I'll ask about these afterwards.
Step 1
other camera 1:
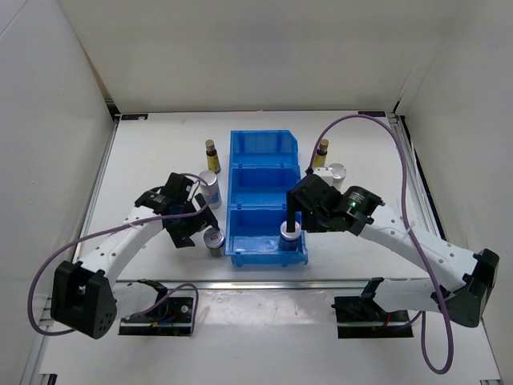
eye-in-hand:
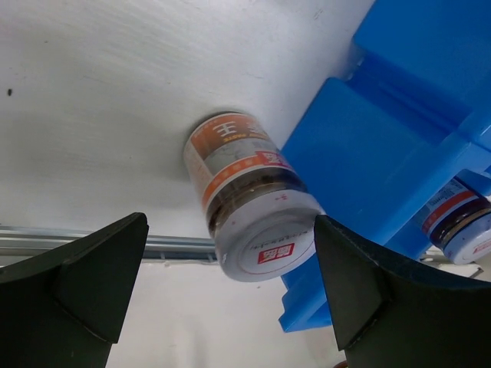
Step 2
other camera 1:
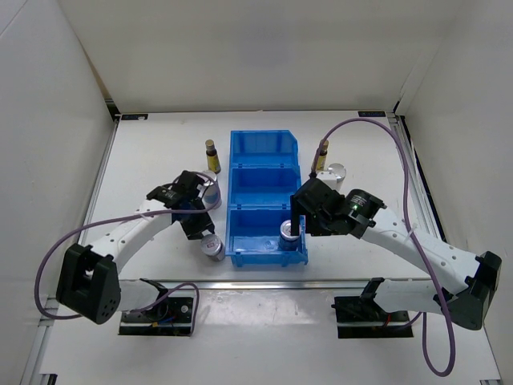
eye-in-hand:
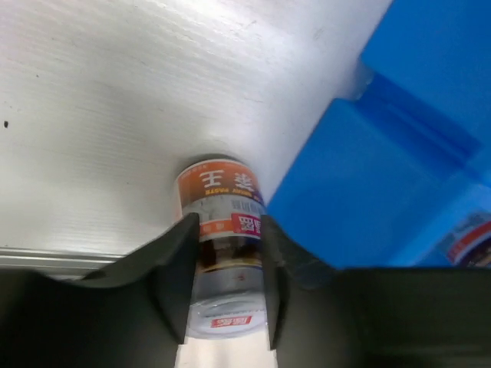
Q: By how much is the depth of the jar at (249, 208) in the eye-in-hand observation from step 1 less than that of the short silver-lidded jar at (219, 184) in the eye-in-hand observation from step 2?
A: 1.1 inches.
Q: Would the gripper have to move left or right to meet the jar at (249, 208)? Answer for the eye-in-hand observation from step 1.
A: Right.
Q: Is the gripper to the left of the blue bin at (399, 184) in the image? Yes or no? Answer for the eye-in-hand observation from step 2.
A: Yes.
